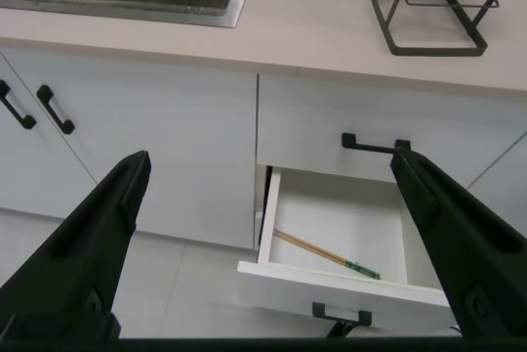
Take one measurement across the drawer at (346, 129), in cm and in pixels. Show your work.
Physical size ≈ 36.6 cm
Edge pixels: (259, 120), (506, 147)
Size in the image = √((506 - 259)² + (147 - 120)²) = 248 px
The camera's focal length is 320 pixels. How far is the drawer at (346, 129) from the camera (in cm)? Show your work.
Distance = focal length × physical size / size in the image = 320 × 36.6 / 248 = 47.2 cm
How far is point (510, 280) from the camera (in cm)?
7.1
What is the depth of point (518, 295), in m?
0.068
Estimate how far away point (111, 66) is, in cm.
44.2
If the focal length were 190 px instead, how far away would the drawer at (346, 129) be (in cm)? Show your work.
Distance = focal length × physical size / size in the image = 190 × 36.6 / 248 = 28.0 cm
